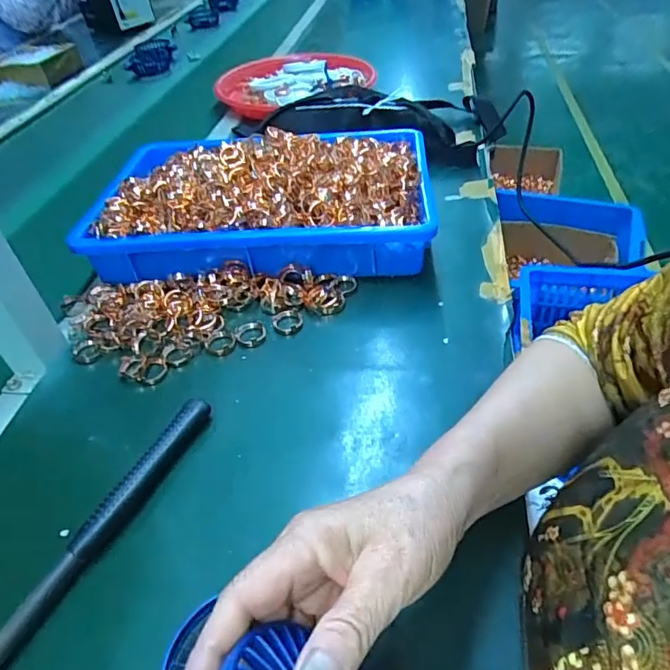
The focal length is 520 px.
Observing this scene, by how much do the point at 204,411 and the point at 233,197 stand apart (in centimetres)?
21.5

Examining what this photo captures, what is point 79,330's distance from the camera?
0.49 m

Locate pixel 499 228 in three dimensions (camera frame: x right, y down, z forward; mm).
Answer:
(182, -118, 574)

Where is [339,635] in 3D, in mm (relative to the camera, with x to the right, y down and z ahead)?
(2, 116, 198)

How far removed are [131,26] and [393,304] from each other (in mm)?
1163

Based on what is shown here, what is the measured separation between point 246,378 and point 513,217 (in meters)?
1.13

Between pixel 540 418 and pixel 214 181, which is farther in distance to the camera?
pixel 214 181

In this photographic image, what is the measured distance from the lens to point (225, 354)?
46.1cm

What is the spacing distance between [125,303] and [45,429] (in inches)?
5.54

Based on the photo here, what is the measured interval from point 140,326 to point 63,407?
95mm

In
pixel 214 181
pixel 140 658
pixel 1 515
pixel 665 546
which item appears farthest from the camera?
pixel 214 181

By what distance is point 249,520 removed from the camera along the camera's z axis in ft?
1.14

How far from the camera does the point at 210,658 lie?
0.646ft

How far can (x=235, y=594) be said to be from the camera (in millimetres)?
209

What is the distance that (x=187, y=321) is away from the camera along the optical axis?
48.3cm

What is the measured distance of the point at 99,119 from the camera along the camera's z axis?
990 mm

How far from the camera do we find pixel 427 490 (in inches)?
9.71

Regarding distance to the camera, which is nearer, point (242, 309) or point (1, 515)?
point (1, 515)

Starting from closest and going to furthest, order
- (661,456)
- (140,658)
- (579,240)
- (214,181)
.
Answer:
1. (661,456)
2. (140,658)
3. (214,181)
4. (579,240)

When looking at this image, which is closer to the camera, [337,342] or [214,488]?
[214,488]

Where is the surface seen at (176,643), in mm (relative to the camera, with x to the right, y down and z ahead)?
(-87, 170, 284)

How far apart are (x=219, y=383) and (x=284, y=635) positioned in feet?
0.81

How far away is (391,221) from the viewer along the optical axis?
1.682ft
